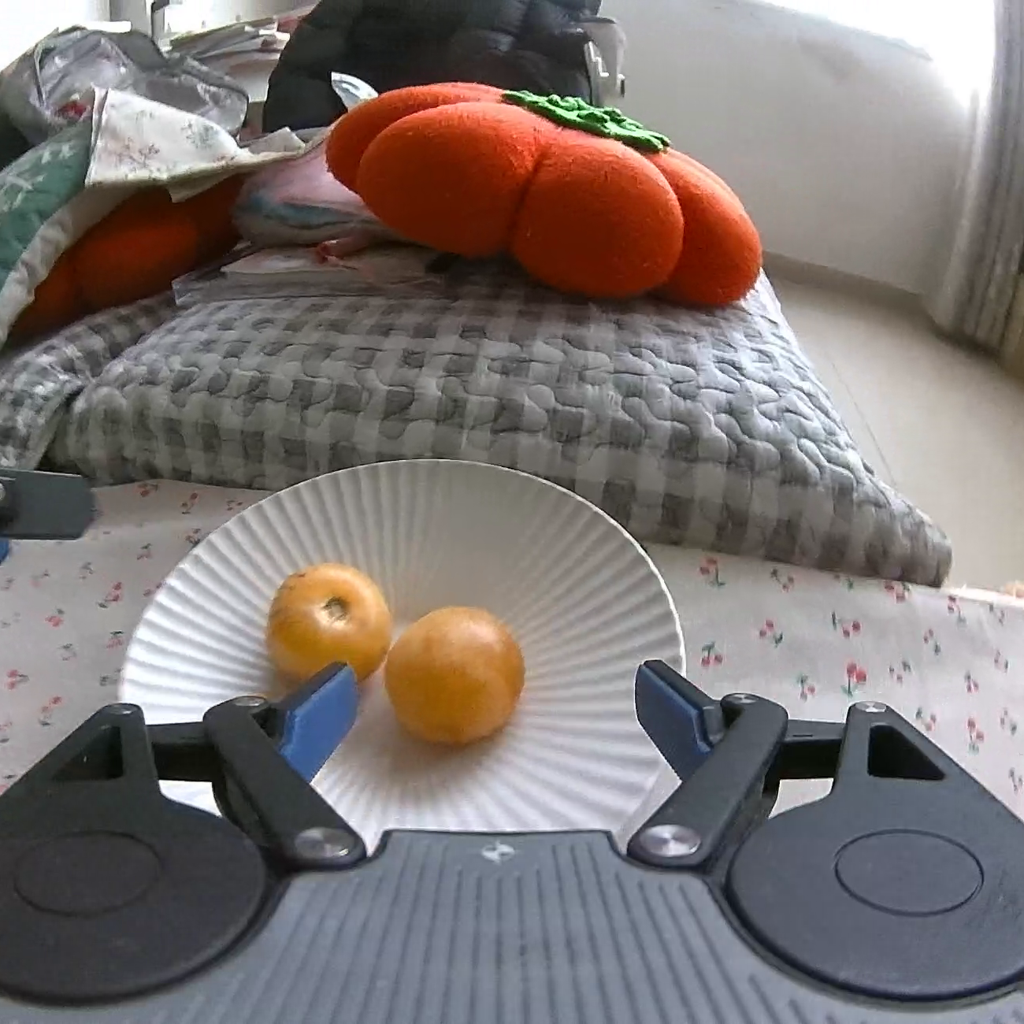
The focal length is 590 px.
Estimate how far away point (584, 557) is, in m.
0.243
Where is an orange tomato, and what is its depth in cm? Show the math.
Pixel: (332, 613)
Edge pixels: (266, 635), (390, 613)
Size in the image = √((390 − 266)² + (635 − 613)²) = 126 px
Real size ≈ 4.9 cm
Distance from the camera = focal length × real size ÷ size in the image = 590 × 4.9 ÷ 126 = 22.9 cm
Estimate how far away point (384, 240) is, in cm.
48.3
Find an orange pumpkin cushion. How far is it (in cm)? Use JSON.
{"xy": [568, 186], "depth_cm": 32.1}
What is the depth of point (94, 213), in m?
0.409
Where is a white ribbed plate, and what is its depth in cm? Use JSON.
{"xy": [502, 542], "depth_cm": 26.2}
